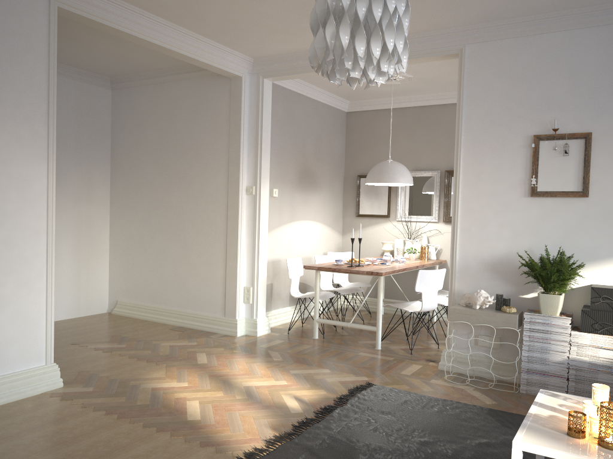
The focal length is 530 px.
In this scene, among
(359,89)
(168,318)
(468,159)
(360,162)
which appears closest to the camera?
(468,159)

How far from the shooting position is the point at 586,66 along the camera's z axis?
3844 mm

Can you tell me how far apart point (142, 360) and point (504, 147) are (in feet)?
11.1

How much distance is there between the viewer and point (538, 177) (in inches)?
159

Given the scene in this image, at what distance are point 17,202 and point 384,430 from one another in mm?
2702

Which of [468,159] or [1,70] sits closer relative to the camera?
[1,70]

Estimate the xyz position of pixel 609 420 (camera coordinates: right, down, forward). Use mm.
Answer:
(1008, 609, 1769)

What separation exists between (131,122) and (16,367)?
3.47 meters

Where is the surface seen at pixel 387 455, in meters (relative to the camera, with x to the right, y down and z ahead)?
(0.43, 1.14, 2.79)

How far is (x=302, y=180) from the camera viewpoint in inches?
250

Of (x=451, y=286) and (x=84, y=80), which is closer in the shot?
(x=451, y=286)

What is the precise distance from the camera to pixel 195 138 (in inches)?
222

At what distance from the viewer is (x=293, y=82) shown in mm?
5976

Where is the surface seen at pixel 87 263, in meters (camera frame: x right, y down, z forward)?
(-2.54, 0.30, 6.16)

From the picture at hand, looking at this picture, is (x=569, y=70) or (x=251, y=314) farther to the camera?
(x=251, y=314)

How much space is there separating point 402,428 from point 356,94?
456 centimetres

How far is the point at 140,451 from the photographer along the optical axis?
2.76m

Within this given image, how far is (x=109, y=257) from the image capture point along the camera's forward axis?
640 centimetres

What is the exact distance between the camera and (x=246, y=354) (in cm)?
471

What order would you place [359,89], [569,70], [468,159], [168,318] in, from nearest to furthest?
[569,70] → [468,159] → [168,318] → [359,89]

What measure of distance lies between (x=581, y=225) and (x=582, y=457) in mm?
2579

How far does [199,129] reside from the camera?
5613 millimetres

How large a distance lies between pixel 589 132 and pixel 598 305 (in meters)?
1.24
